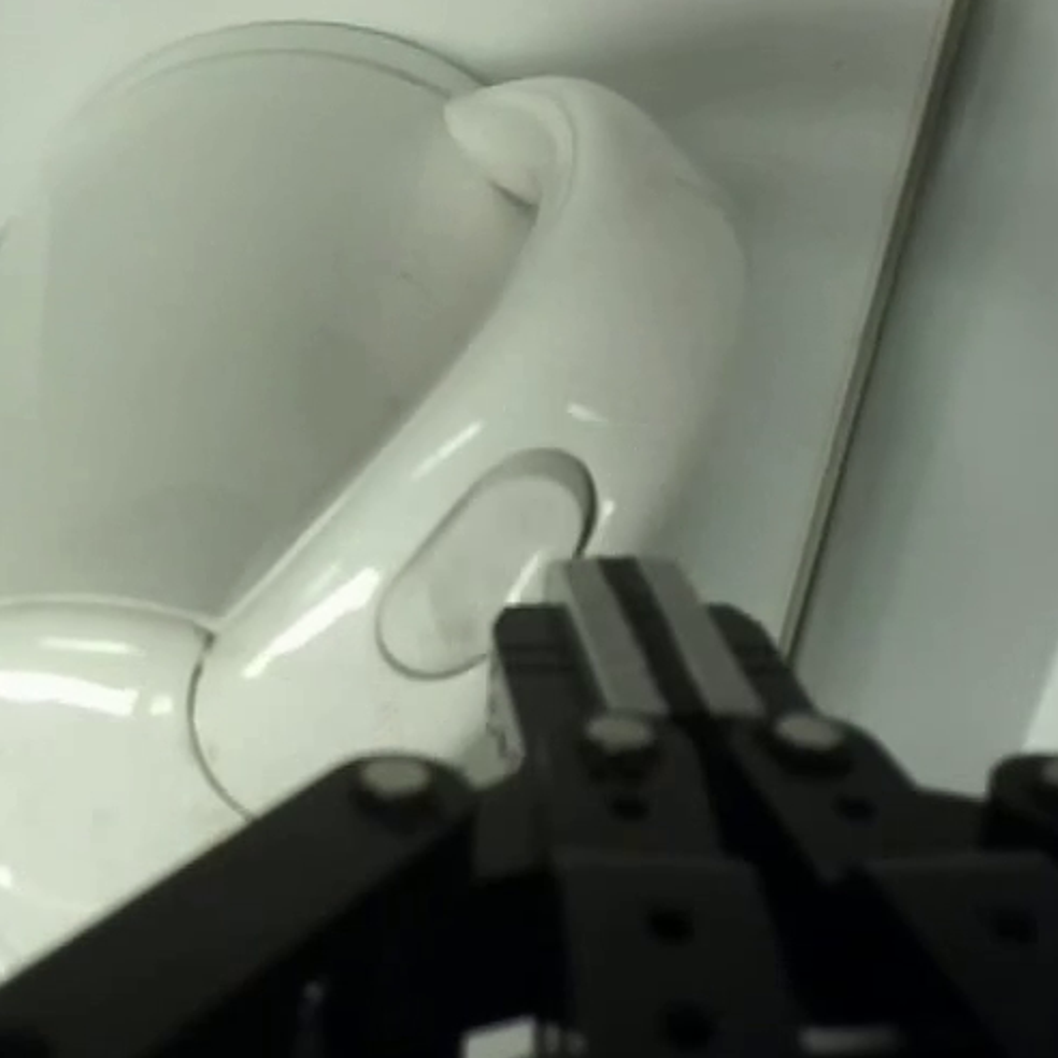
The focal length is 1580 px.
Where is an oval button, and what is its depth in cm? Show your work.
Location: (517, 523)
Edge pixels: (396, 665), (573, 463)
Size in the image = sqrt((573 - 396)^2 + (665 - 463)^2) = 269 px
True size: about 3.3 cm
Depth = focal length * true size / size in the image = 1580 * 3.3 / 269 = 19.4 cm
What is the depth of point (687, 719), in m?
0.137
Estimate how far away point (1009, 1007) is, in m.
0.093
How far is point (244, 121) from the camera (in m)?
0.318
